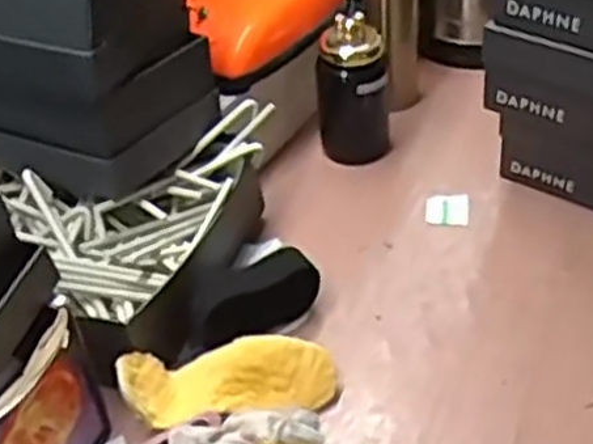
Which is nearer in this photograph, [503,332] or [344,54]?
[503,332]

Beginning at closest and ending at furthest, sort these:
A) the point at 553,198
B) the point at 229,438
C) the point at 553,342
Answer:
the point at 229,438 < the point at 553,342 < the point at 553,198

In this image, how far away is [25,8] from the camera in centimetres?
73.6

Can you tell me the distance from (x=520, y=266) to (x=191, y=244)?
320mm

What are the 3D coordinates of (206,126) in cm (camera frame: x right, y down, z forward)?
(-8.6, -9.1, 89.0)

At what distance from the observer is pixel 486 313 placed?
0.832m

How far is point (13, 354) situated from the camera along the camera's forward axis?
0.665 m

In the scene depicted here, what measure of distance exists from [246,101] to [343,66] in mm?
121

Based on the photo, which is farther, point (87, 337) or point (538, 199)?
point (538, 199)

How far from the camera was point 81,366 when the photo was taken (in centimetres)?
71.7

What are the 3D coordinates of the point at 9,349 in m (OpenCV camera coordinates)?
(-0.204, 0.092, 0.663)

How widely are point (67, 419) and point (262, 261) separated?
215mm

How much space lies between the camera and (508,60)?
0.853 meters

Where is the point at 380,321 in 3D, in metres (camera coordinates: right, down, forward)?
(0.079, 0.093, 0.843)

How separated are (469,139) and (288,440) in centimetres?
47.9

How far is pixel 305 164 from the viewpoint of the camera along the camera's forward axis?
0.997 metres

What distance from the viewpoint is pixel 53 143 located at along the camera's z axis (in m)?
0.807

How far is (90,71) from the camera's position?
731mm

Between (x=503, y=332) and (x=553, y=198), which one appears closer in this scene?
(x=503, y=332)

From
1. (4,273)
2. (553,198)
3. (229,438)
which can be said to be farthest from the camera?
(553,198)

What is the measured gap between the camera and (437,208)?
941 mm

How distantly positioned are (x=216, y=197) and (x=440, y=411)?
279 millimetres

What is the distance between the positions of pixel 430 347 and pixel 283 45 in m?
0.363
